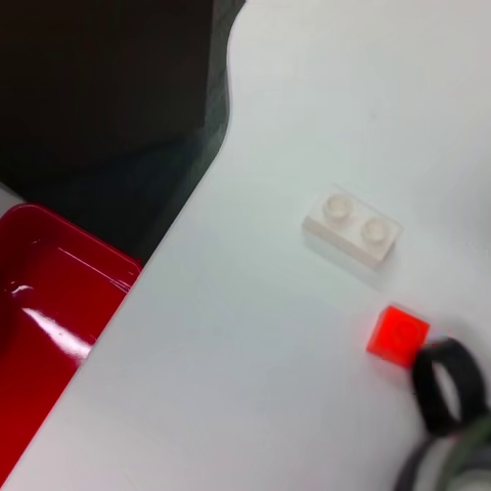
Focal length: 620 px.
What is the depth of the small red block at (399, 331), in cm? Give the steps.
Actual size: about 1.8 cm
Edge pixels: (385, 360), (409, 313)
Apparent size = sqrt((409 - 385)^2 + (360 - 313)^2) = 53 px
Distance = focal length * actual size / apparent size = 620 * 1.8 / 53 = 21.1 cm
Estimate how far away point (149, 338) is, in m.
0.208
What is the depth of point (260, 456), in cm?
19.9
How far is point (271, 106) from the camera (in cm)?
24.2
